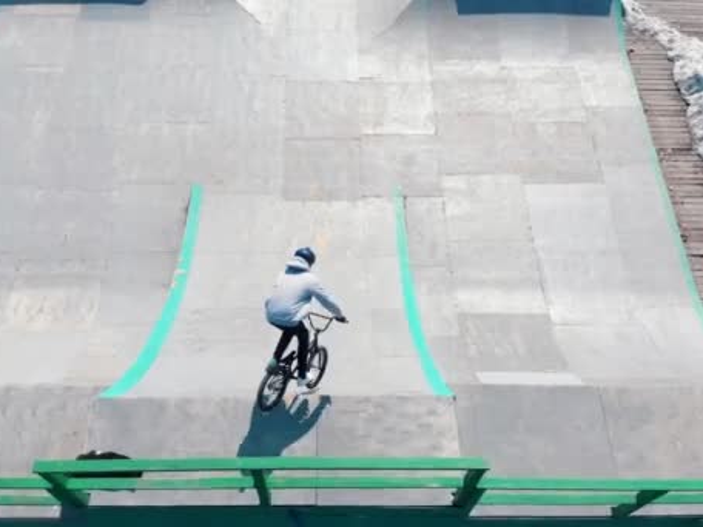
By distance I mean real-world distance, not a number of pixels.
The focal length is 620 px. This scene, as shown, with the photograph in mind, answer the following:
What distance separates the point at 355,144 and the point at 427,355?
4.98 meters

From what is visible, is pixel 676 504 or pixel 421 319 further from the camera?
pixel 421 319

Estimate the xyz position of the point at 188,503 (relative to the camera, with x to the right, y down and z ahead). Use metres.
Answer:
(-1.80, 2.65, 6.79)

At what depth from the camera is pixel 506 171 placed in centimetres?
1192

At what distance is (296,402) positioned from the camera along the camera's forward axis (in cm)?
768

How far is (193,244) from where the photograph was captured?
35.5ft

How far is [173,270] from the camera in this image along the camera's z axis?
35.2 feet

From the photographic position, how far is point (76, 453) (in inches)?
289

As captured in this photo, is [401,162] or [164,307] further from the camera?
[401,162]

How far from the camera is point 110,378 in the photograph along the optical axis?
8596 millimetres

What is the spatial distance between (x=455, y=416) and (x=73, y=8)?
1230 centimetres

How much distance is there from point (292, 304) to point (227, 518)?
8.22ft

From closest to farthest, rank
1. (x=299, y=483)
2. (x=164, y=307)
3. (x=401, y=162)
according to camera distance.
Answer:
1. (x=299, y=483)
2. (x=164, y=307)
3. (x=401, y=162)

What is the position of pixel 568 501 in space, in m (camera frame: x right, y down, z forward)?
(2.25, 2.48, 6.48)

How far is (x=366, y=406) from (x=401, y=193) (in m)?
5.12

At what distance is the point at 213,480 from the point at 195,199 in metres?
6.41

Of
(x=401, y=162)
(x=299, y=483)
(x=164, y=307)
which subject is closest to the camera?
(x=299, y=483)

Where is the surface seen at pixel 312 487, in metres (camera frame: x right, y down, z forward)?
(-0.41, 2.29, 6.30)

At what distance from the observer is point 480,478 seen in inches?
239

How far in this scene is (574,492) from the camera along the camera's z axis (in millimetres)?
7338

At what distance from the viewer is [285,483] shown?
20.7 ft

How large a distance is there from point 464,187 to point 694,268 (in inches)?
166

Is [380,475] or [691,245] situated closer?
[380,475]
